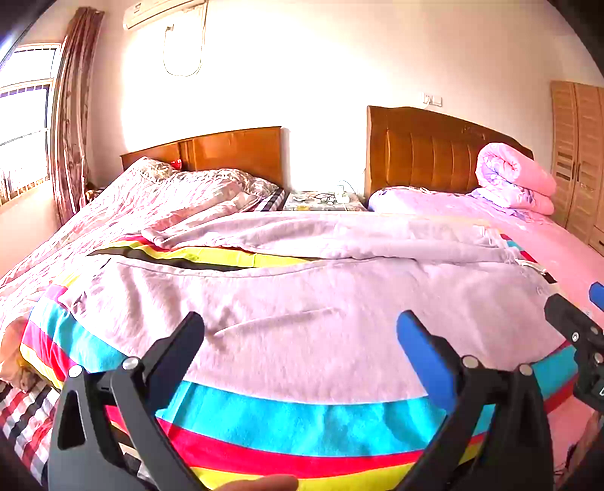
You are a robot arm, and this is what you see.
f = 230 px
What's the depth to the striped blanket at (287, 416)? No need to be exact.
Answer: 0.2 m from the camera.
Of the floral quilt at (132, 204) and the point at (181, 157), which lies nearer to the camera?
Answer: It's the floral quilt at (132, 204).
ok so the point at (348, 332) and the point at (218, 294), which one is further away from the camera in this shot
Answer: Farther: the point at (218, 294)
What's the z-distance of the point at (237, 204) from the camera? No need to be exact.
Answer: Roughly 1.3 m.
